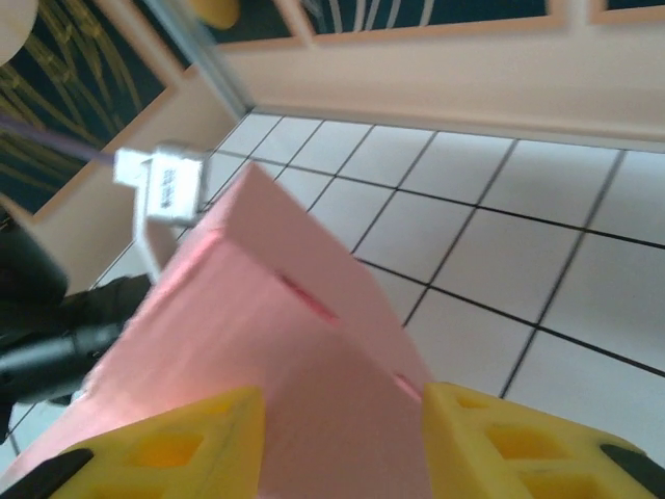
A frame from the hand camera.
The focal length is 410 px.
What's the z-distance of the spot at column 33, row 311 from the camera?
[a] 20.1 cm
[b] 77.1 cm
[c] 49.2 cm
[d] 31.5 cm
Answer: a
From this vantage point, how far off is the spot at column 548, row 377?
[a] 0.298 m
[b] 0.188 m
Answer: a
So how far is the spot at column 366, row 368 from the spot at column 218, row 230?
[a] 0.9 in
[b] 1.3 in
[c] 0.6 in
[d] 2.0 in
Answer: d
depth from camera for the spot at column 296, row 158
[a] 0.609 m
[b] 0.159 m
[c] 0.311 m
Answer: a
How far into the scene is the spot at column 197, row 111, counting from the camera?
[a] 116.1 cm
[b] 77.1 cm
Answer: b
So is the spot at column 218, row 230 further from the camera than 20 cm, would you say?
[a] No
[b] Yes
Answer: a
